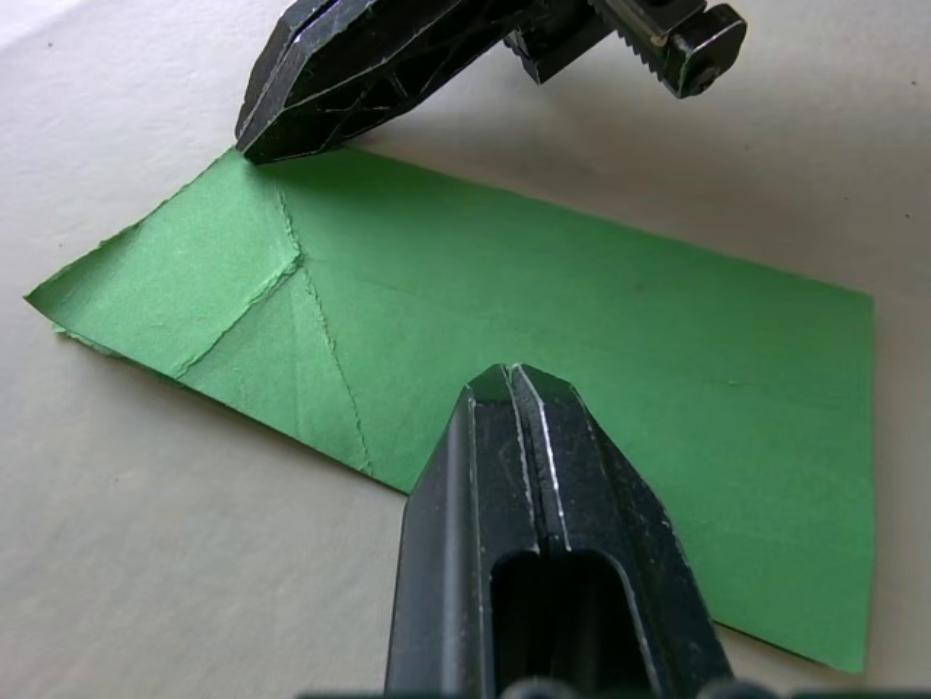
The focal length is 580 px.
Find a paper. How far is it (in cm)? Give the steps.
Location: (330, 291)
Edge pixels: (162, 206), (870, 490)
Apparent span = sqrt((870 - 162)^2 + (490 - 206)^2) = 763 px
True span ≈ 14.7 cm
Depth = focal length * true span / apparent span = 580 * 14.7 / 763 = 11.2 cm
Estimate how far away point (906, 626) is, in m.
0.083
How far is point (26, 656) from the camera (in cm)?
8.1
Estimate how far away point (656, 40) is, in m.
0.108
